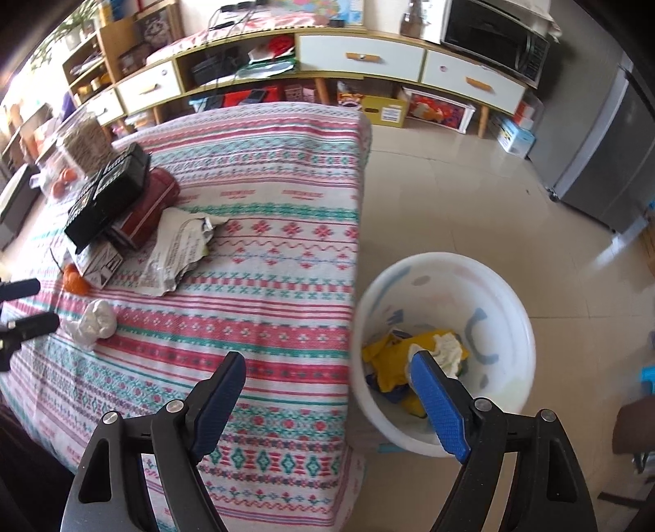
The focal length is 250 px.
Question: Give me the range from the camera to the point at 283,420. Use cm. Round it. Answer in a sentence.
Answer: Looking through the camera, the point at 283,420 is about 16 centimetres away.

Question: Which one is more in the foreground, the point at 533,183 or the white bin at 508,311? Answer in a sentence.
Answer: For the point at 533,183 versus the white bin at 508,311, closer to the camera is the white bin at 508,311.

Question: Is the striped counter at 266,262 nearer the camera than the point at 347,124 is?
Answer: yep

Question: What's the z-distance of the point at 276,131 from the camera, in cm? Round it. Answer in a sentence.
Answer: From the viewpoint of this photo, the point at 276,131 is 29 centimetres away.

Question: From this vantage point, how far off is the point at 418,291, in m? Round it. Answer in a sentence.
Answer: The range from the camera to the point at 418,291 is 0.27 metres.

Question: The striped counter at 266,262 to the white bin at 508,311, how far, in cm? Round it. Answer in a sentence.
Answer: Measured in 3D, the distance from the striped counter at 266,262 to the white bin at 508,311 is 24 centimetres.

